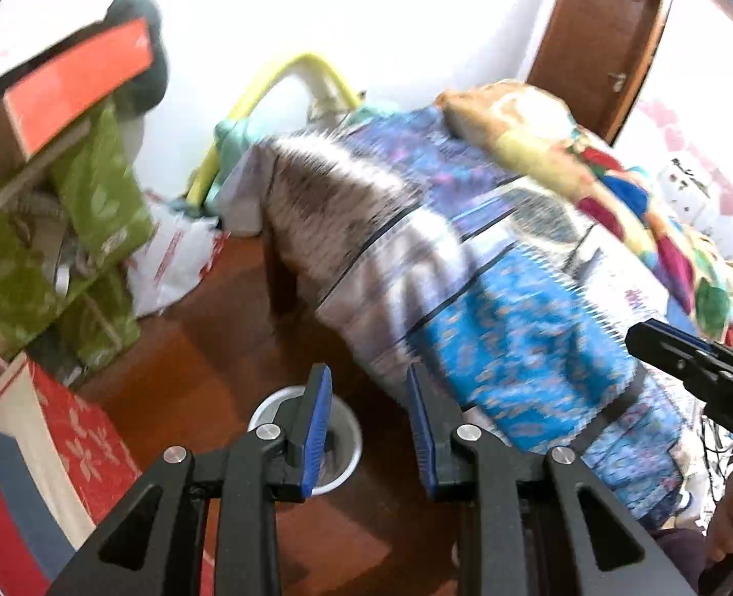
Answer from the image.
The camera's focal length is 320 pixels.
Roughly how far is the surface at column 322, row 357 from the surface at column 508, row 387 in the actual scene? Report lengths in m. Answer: Roughly 0.510 m
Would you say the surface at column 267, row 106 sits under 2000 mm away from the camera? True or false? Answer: True
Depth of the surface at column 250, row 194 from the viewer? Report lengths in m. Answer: Roughly 0.497 m
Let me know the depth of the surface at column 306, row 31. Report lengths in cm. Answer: Roughly 78.8 cm
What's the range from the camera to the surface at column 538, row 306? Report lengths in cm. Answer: Roughly 34.3 cm
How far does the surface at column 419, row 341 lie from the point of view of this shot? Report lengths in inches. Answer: Roughly 14.5 in
